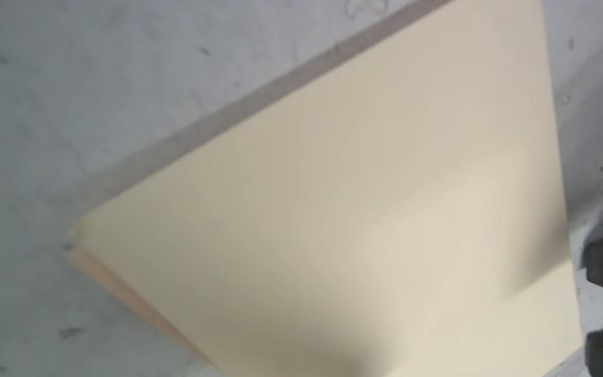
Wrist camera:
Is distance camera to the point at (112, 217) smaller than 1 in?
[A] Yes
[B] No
[B] No
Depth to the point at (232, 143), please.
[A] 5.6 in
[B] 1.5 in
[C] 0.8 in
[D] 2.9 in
[D] 2.9 in
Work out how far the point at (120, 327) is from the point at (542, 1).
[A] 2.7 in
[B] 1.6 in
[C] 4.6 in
[C] 4.6 in
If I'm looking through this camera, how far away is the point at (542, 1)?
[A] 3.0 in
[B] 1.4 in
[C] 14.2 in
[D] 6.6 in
[A] 3.0 in
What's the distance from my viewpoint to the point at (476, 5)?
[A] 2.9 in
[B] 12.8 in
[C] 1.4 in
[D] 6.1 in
[A] 2.9 in
